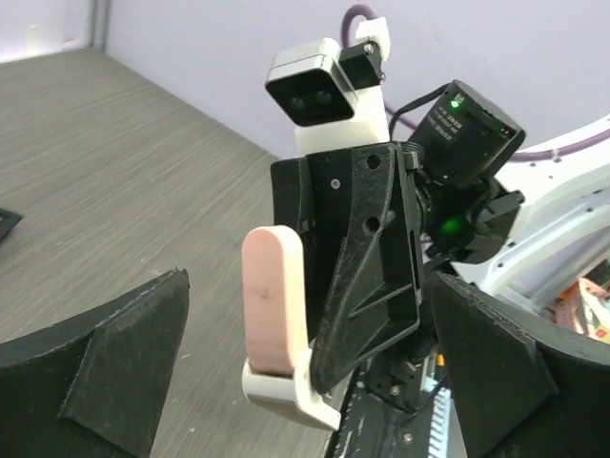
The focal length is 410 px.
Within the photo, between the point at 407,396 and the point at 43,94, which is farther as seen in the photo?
the point at 43,94

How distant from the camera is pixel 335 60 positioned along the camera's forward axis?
0.686 ft

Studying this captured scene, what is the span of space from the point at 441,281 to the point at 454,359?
26 millimetres

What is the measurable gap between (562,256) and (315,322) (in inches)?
27.14

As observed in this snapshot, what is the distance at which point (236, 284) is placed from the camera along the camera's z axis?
20.96 inches

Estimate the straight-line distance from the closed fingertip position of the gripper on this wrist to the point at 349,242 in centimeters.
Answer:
5.5

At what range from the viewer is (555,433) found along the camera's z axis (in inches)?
2.86

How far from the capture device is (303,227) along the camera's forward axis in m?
0.221

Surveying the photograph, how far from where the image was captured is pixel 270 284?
0.163m

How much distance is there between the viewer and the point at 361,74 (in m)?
0.215

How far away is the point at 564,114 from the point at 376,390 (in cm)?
49.6

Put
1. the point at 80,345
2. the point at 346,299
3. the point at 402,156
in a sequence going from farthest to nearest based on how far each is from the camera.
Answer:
the point at 402,156, the point at 346,299, the point at 80,345

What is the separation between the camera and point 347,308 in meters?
0.189

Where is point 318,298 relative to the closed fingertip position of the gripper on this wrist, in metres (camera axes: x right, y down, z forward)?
(0.006, 0.017, 0.063)

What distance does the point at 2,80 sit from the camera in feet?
2.096

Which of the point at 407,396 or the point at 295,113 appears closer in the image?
the point at 295,113

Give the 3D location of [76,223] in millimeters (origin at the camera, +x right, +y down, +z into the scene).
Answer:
(-275, -6, 502)

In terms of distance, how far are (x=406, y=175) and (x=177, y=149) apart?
553 millimetres

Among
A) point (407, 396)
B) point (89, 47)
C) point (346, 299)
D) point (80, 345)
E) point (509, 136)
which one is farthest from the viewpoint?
point (89, 47)

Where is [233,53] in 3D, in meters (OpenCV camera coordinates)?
(-0.131, -0.319, 0.755)

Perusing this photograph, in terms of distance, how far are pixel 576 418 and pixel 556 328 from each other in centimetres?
2.9

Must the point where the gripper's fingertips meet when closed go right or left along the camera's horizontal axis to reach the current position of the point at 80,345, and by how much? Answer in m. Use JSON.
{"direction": "left", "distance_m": 0.047}

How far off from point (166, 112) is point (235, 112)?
0.129 metres

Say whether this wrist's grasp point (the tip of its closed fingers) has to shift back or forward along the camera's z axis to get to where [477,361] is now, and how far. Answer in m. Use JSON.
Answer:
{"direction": "back", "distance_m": 0.042}

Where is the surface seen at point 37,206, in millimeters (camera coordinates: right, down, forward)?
(-320, -27, 499)

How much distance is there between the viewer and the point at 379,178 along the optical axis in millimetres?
202

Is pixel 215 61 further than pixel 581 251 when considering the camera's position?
Yes
